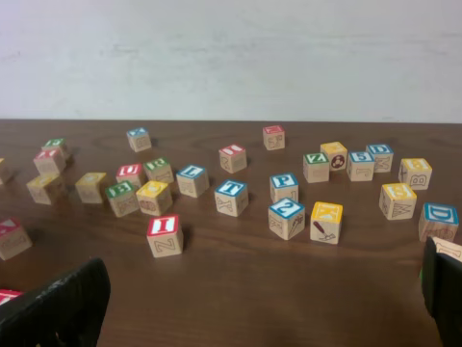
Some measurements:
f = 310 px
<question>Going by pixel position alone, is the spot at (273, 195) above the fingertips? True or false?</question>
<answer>True.</answer>
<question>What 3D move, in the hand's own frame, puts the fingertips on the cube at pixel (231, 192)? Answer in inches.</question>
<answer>1.6 inches to the left, then 4.1 inches down, then 10.0 inches forward.</answer>
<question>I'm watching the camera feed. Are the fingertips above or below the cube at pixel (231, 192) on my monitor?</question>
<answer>Below.</answer>
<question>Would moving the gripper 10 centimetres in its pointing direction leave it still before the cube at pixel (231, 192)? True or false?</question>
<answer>True.</answer>
